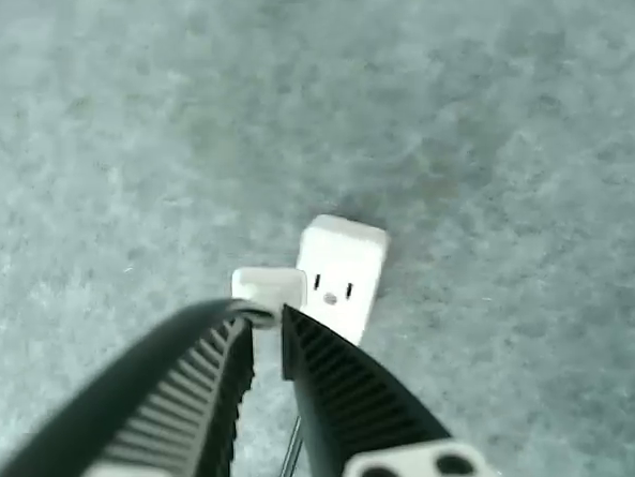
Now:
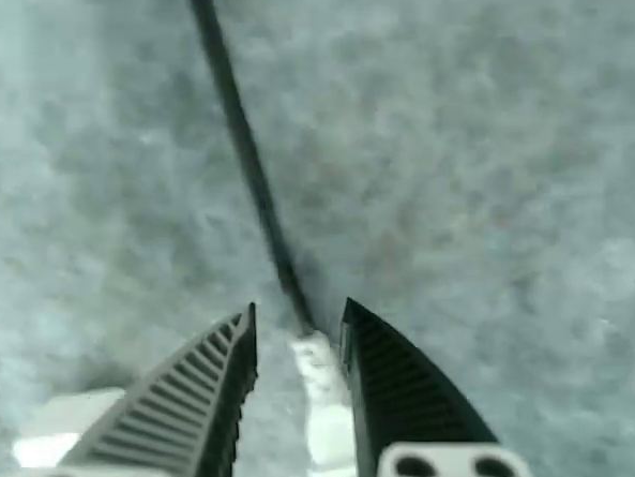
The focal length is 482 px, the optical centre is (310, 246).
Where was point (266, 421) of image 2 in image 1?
[453, 302]
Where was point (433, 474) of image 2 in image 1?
on the gripper
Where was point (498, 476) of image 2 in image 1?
on the gripper
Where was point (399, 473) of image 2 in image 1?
on the gripper
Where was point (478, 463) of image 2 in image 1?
on the gripper
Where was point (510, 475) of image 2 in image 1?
on the gripper
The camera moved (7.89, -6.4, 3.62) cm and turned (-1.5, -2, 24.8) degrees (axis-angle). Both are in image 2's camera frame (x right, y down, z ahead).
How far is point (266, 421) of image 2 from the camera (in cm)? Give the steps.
Same point in image 1: (453, 302)
Lens distortion: small
With the camera's turn undone = (453, 302) rotated by (1.5, 2, -24.8) degrees = (479, 221)
Parallax in x = 479 − 266 = 213 px
Pixels from centre = 479 − 310 = 169 px
Depth = (focal length × move right − pixels from centre × move ahead) ÷ parallax = (482 × 7.89 − 169 × 3.62) ÷ 213 = (3802.98 − 611.78) ÷ 213 = 3191.2 ÷ 213 = 15.0 cm
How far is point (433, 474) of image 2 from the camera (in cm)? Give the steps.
Same point in image 1: it moves with the camera, so can't triangulate
Depth by eye ≈ 7.3 cm
